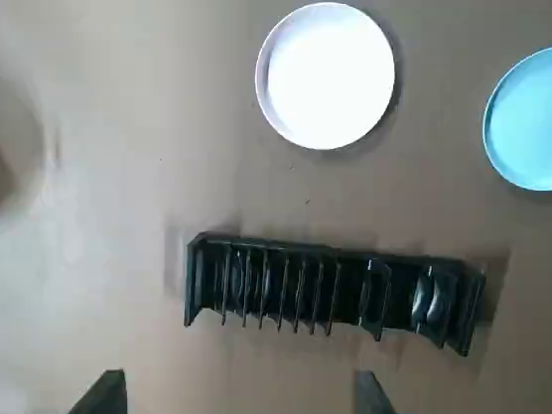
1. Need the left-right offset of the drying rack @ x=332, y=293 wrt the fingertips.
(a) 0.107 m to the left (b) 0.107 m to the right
(b)
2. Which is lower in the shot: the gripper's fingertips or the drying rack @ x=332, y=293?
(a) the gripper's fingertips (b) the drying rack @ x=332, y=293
(a)
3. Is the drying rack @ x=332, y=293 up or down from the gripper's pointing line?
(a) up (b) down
(b)
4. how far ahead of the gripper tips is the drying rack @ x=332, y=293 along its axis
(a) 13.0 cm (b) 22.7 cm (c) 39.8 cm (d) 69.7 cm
(c)
